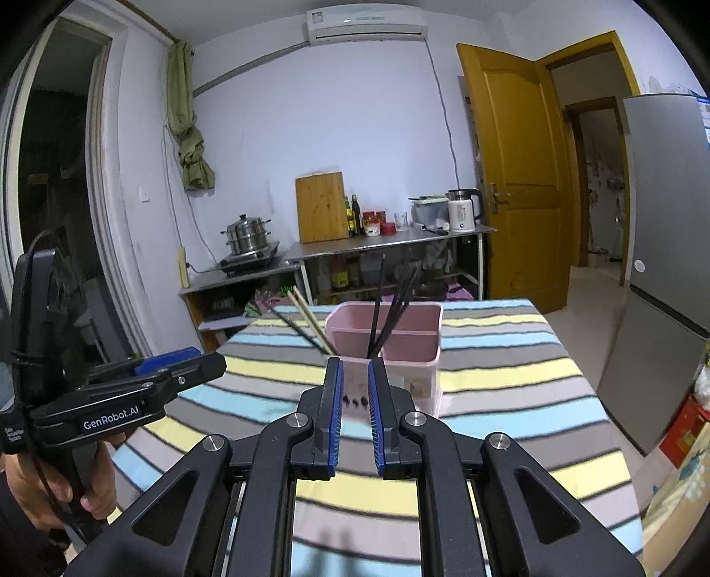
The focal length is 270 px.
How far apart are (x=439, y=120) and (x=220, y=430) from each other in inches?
79.65

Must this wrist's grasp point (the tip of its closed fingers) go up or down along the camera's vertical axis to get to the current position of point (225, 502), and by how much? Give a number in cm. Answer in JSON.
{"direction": "down", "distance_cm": 1.8}

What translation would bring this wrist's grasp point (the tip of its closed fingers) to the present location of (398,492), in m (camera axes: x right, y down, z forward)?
(0.049, 0.174, 0.110)

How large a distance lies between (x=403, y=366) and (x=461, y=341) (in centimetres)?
24.0

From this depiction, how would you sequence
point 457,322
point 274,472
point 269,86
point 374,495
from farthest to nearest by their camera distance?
point 269,86 → point 457,322 → point 374,495 → point 274,472

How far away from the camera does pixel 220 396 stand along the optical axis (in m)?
0.432

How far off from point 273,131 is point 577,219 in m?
3.161

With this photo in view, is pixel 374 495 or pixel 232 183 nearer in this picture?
pixel 374 495

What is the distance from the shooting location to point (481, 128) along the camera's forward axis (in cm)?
125.6

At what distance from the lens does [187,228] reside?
1466mm

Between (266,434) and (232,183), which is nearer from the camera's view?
(266,434)

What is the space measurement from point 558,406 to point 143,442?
649 mm

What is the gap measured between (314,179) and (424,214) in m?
0.729

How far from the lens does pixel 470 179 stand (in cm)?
168.9

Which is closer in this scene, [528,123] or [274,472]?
[274,472]

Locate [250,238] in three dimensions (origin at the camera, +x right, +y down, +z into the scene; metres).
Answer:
(-0.574, -0.336, 1.441)

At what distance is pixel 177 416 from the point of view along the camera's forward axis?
38.4 centimetres

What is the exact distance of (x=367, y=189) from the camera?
1689 millimetres

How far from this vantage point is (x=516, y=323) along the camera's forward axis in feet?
1.639

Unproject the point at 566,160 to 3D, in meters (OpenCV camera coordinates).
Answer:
(1.522, -0.982, 1.311)

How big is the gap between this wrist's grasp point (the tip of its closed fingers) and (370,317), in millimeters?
259

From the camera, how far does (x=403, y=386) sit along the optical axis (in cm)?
30.4

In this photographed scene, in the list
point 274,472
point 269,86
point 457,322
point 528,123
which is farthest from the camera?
point 269,86

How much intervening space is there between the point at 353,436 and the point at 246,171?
1781 millimetres

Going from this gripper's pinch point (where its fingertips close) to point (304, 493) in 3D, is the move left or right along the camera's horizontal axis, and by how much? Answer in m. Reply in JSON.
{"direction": "left", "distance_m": 0.056}

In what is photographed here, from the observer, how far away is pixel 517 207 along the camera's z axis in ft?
4.692

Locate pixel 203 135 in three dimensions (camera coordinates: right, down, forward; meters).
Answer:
(-1.046, -1.142, 1.452)
